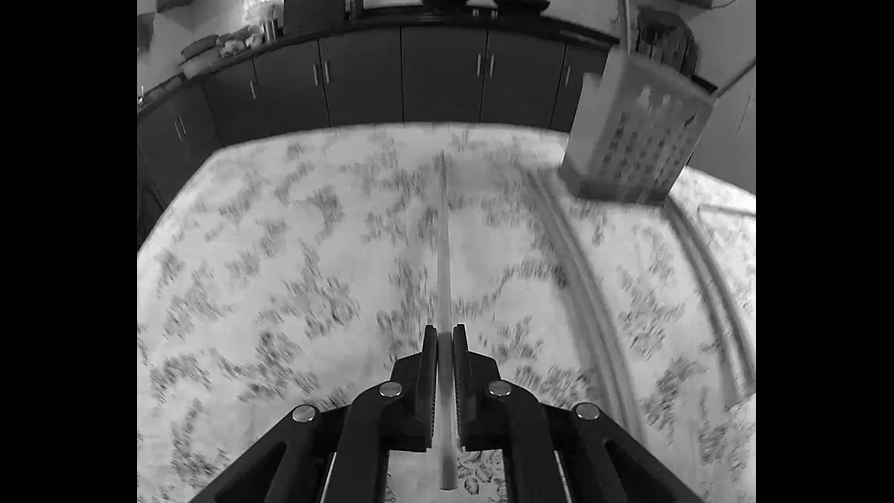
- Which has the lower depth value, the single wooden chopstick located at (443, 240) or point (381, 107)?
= single wooden chopstick located at (443, 240)
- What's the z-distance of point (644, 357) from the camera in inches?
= 5.3
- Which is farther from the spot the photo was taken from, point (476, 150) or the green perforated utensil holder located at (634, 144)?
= point (476, 150)
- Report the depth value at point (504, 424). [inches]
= 2.5
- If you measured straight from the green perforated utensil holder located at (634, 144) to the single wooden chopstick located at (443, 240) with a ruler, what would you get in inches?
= 7.3
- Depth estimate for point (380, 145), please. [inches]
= 10.8
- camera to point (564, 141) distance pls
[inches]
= 12.3
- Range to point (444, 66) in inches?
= 42.1
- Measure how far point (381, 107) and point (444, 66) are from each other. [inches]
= 14.0
